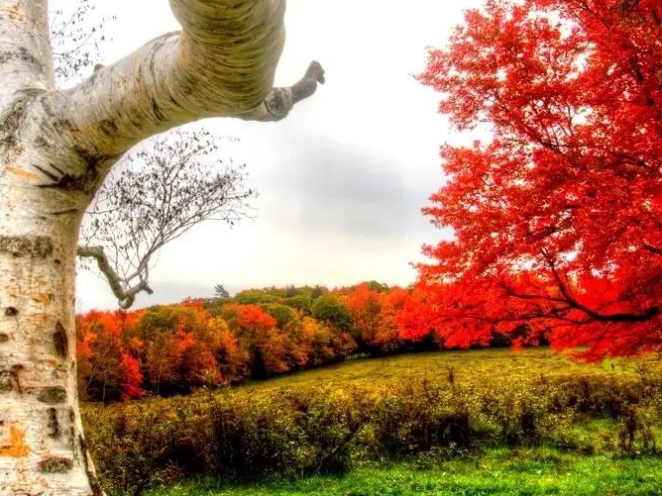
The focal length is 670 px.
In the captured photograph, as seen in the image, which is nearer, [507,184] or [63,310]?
[63,310]

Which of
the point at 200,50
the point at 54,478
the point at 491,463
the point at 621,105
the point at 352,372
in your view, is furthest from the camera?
the point at 352,372

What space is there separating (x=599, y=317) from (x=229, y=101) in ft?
33.7

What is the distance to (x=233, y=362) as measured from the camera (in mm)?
29491

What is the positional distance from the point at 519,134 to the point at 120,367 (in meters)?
18.0

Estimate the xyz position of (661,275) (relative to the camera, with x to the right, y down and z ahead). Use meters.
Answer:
(4.98, 0.23, 11.69)

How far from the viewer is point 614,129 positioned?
1126 centimetres

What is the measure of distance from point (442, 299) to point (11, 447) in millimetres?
9256

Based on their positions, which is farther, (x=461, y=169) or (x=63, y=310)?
(x=461, y=169)

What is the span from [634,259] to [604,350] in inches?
77.6

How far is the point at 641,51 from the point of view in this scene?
11.1 m

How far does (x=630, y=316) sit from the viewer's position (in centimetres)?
1251

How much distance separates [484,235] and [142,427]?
6306mm

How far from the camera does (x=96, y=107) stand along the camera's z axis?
151 inches

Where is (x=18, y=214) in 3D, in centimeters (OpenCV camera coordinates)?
(-194, -22, 389)

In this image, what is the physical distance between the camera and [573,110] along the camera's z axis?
11.5 metres

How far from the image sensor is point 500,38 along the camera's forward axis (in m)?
11.8

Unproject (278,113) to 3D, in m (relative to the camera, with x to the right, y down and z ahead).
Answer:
(-0.38, -0.90, 4.26)

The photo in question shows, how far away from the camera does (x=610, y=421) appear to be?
1136 cm

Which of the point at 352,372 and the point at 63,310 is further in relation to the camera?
the point at 352,372

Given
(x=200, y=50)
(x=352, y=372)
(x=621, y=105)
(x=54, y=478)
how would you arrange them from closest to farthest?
1. (x=200, y=50)
2. (x=54, y=478)
3. (x=621, y=105)
4. (x=352, y=372)

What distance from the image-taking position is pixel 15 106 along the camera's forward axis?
4019 mm

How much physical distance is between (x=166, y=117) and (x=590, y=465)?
6508 millimetres
